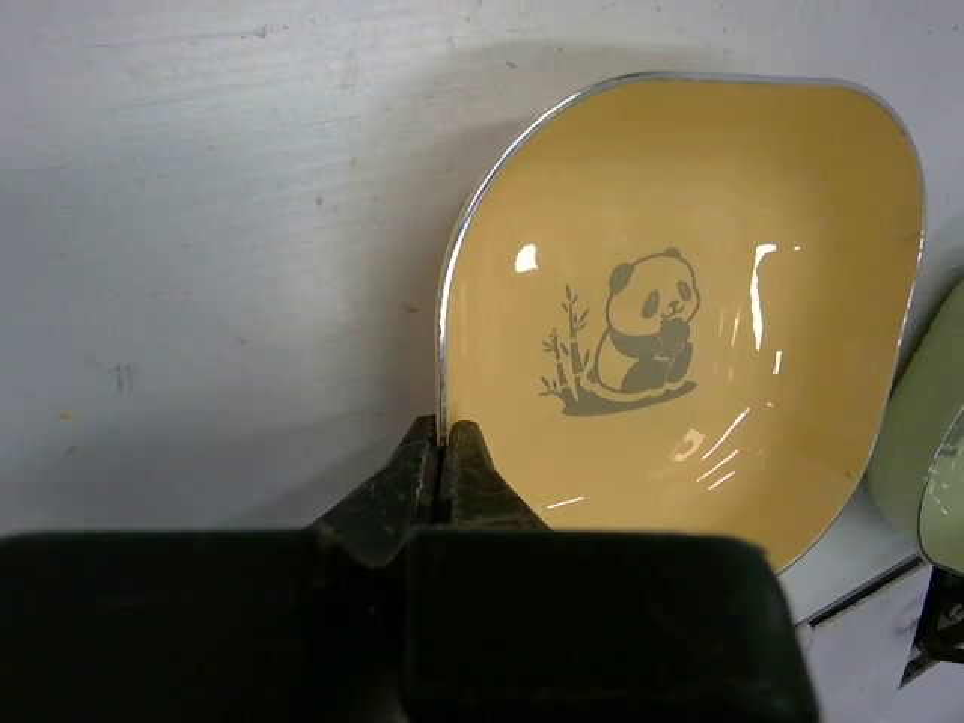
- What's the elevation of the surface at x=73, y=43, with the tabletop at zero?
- 0.0 inches
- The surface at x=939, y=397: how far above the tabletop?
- 1.1 inches
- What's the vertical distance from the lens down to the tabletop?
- 5.5 inches
